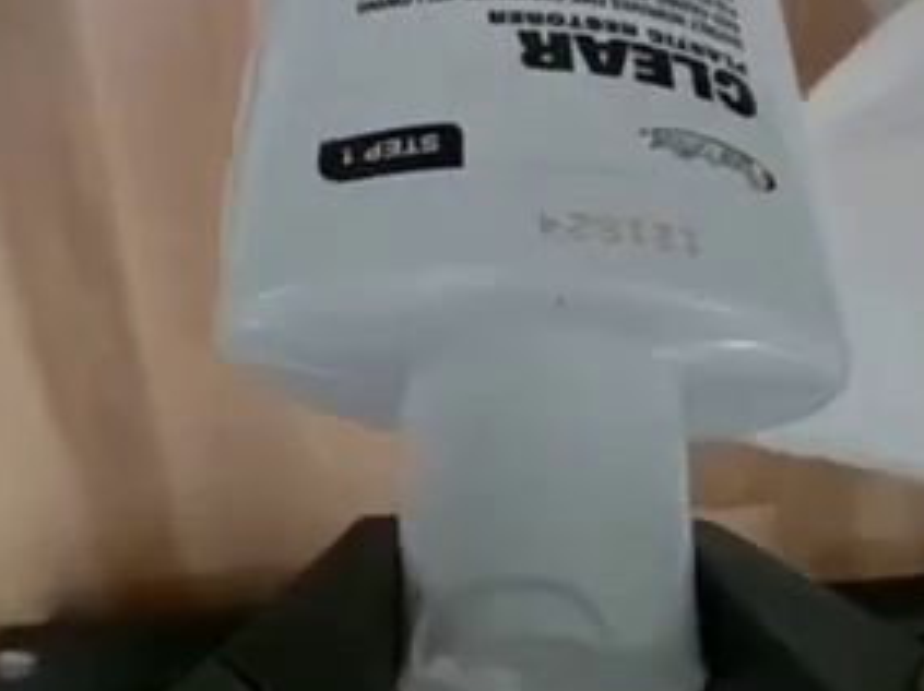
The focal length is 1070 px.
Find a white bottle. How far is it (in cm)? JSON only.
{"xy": [525, 273], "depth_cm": 9.2}
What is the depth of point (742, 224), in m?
0.10
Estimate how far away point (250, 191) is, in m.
0.11
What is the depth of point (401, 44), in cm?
10.6
